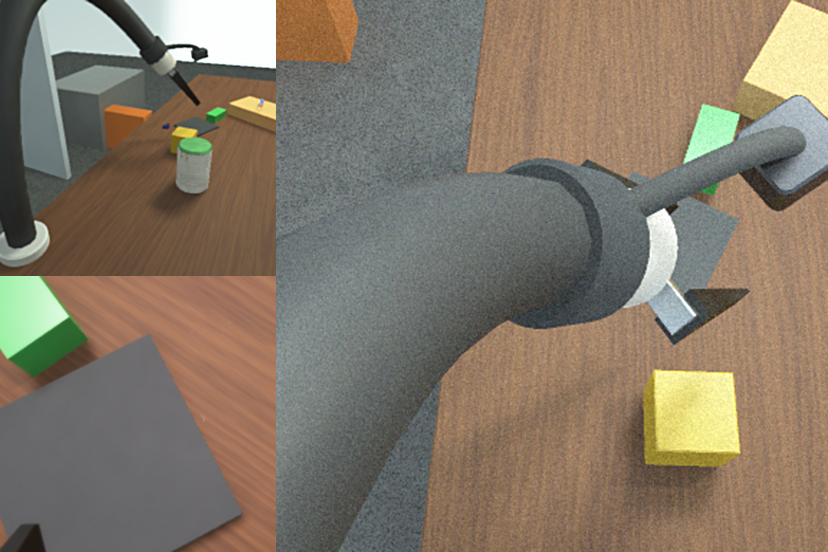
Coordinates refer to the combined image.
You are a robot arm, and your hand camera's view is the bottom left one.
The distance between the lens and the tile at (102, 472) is 25.0 cm.
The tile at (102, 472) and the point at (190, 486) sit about 4.4 cm from each other.
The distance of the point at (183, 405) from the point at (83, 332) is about 6.8 cm.
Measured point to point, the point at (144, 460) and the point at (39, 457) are 5.3 cm apart.
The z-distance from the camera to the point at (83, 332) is 27.1 cm.
